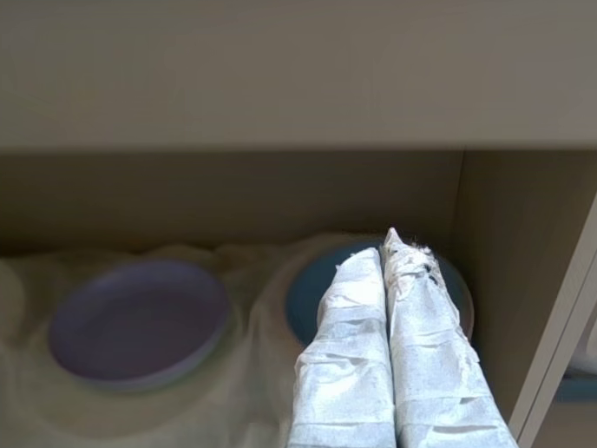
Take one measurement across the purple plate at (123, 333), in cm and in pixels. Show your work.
Physical size ≈ 18.9 cm
Endpoints: (58, 364), (224, 286)
Size in the image = √((224 − 58)² + (364 − 286)²) = 183 px
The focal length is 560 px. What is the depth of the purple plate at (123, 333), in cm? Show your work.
Distance = focal length × physical size ÷ size in the image = 560 × 18.9 ÷ 183 = 57.8 cm
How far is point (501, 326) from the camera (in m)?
0.53
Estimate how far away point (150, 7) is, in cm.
25.2
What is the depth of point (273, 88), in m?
0.28
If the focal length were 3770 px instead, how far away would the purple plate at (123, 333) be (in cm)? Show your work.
Distance = focal length × physical size ÷ size in the image = 3770 × 18.9 ÷ 183 = 389.4 cm
